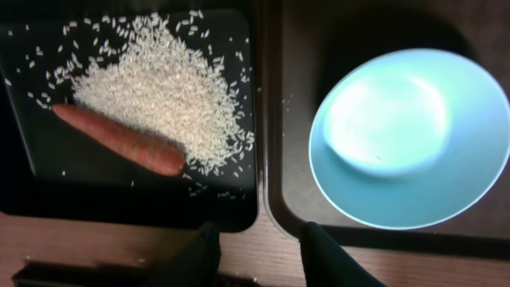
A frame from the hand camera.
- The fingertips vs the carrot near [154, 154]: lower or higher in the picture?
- lower
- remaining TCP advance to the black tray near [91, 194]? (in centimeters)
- 15.1 cm
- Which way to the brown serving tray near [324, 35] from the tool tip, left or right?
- right
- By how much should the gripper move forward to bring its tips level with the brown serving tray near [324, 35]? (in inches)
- 5.5 in
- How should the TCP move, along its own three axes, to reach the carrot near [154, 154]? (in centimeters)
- left 8.6 cm, down 3.2 cm and forward 12.3 cm
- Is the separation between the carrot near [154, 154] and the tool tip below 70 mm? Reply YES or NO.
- NO
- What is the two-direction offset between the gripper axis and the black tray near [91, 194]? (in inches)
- left 7.0 in and down 3.8 in
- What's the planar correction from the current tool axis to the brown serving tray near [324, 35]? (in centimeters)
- right 5.1 cm and up 6.0 cm
